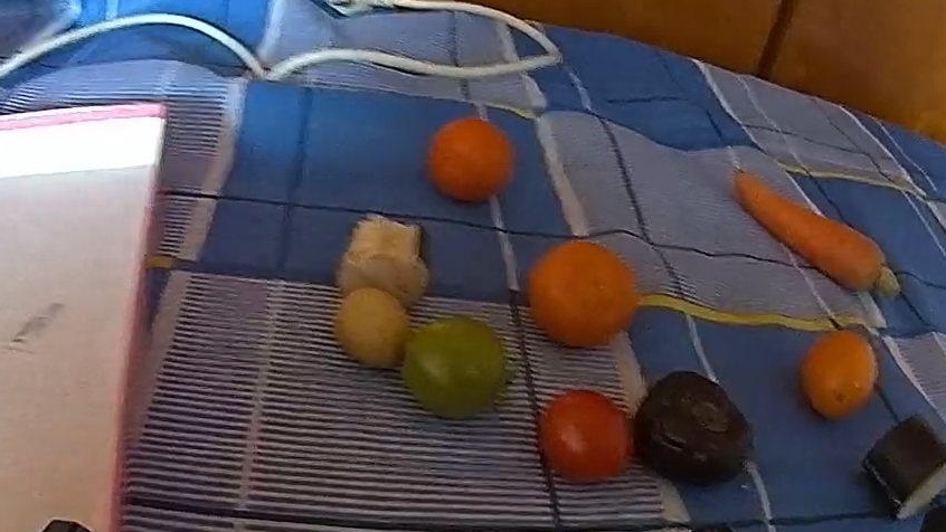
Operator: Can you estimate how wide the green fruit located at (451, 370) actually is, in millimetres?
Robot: approx. 33 mm
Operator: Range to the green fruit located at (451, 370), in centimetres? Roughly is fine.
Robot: approx. 21 cm
